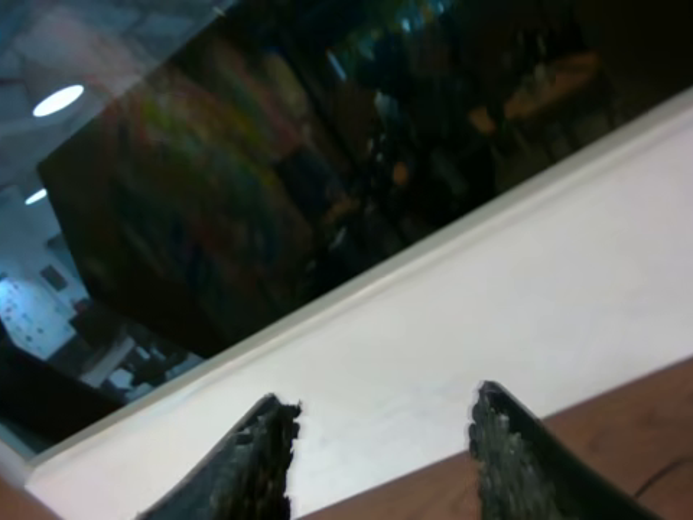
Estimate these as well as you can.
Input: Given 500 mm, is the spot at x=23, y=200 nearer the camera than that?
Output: No
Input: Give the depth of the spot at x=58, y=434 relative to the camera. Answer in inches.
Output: 39.6 in.
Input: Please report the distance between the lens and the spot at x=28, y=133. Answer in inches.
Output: Maybe 31.3 in.
